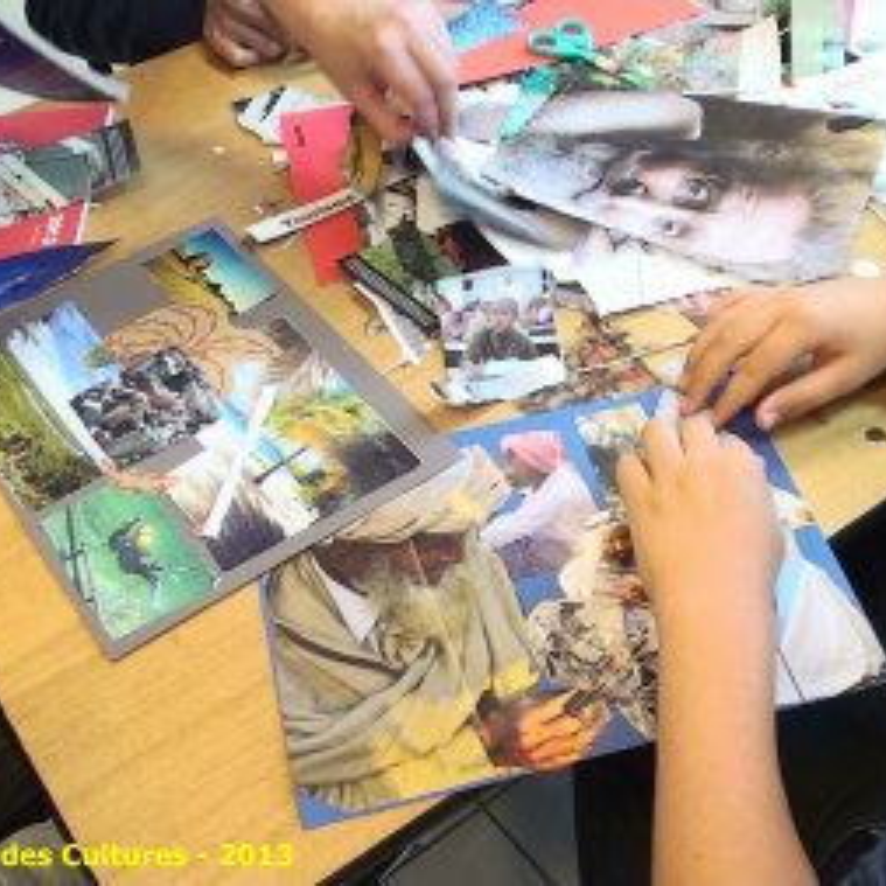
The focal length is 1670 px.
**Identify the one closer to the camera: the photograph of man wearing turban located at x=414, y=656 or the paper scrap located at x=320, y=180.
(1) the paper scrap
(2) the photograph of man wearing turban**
(2) the photograph of man wearing turban

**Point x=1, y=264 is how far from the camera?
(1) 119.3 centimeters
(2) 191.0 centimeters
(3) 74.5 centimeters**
(1) 119.3 centimeters

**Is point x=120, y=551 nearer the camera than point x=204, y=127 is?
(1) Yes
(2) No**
(1) Yes

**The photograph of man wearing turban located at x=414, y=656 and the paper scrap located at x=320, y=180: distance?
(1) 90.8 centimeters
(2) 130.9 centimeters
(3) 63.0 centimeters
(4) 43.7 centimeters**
(4) 43.7 centimeters

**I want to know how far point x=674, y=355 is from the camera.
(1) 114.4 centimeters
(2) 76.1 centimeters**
(1) 114.4 centimeters

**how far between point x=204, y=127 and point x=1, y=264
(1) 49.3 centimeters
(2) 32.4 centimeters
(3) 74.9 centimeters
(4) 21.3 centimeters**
(4) 21.3 centimeters

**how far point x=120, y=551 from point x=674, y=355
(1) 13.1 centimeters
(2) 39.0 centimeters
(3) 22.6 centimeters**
(2) 39.0 centimeters

